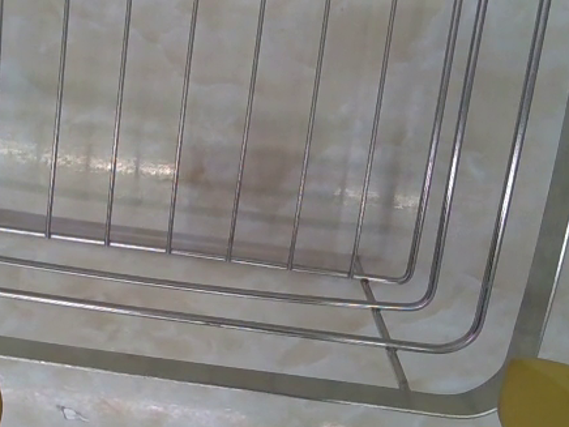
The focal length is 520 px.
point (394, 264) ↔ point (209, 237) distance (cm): 10.0
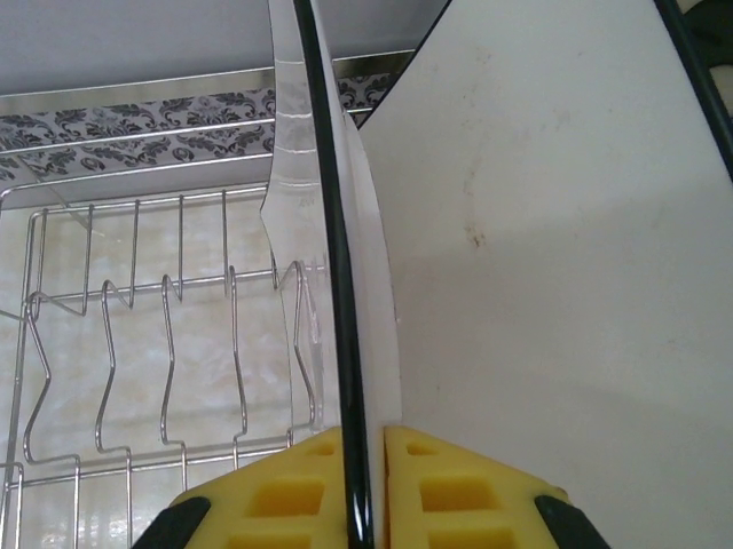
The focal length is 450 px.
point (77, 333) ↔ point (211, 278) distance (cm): 9.7
